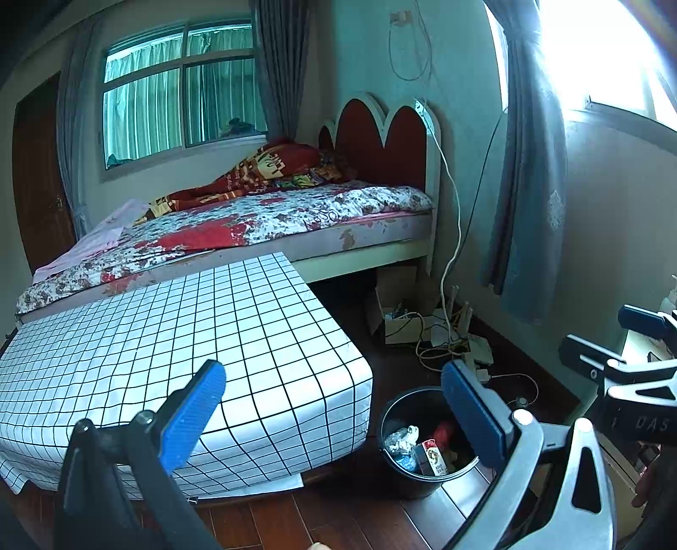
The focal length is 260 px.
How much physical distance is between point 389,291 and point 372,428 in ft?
2.152

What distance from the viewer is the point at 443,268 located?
1.121 metres

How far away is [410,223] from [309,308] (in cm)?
70.7

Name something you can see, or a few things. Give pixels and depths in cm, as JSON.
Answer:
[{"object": "table", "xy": [190, 321], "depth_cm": 47.8}, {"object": "bed", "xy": [262, 220], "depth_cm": 82.1}, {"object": "black bin", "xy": [423, 482], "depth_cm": 33.9}]

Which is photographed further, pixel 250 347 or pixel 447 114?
pixel 447 114

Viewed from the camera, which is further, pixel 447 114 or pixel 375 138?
pixel 375 138

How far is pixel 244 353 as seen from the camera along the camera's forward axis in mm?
391

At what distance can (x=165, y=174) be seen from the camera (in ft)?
5.431

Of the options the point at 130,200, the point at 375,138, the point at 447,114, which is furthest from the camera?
the point at 130,200

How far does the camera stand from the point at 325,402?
0.329 m

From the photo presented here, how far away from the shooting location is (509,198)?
1.927 feet

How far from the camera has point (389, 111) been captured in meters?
1.082

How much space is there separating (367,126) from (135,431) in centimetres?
160.2

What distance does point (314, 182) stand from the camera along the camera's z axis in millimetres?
1473

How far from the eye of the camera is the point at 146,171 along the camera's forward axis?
1573mm

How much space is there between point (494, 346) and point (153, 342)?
3.735ft

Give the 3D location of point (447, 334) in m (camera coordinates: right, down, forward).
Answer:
(0.477, 0.189, 0.971)

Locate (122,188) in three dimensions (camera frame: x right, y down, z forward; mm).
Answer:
(-1736, -837, 1514)
